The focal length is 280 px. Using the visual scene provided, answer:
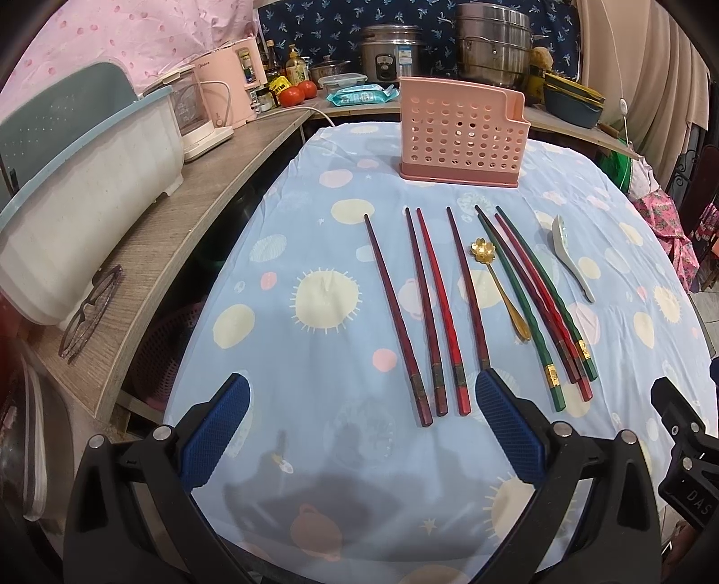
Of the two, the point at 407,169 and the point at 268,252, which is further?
the point at 407,169

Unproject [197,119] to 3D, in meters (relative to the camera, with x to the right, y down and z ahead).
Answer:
(-0.360, -0.380, 0.445)

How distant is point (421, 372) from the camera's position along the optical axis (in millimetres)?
198

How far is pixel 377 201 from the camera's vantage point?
1.102ft

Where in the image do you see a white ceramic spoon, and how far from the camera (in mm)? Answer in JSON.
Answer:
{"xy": [561, 241], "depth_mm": 247}

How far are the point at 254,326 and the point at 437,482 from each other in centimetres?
19.7

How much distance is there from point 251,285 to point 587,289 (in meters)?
0.355

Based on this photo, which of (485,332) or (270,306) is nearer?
(485,332)

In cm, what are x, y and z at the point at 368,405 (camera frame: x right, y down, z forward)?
(0.6, 8.1, 18.6)

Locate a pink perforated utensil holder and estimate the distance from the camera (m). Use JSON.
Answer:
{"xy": [461, 133], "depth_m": 0.301}

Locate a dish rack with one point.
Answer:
(77,189)

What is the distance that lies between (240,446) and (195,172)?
0.463 m

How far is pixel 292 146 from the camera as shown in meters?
0.569

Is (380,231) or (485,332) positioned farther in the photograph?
(380,231)

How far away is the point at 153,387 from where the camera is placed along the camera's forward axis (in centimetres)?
37.4

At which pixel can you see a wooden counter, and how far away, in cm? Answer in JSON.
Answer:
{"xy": [148, 252], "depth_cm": 26.0}

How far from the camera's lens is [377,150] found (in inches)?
17.08

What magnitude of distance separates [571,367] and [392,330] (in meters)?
0.161

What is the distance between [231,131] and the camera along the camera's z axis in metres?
0.494

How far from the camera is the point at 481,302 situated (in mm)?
231

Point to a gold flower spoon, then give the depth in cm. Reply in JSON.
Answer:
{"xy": [501, 288], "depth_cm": 23.8}

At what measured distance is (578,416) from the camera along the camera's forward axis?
15.1 centimetres
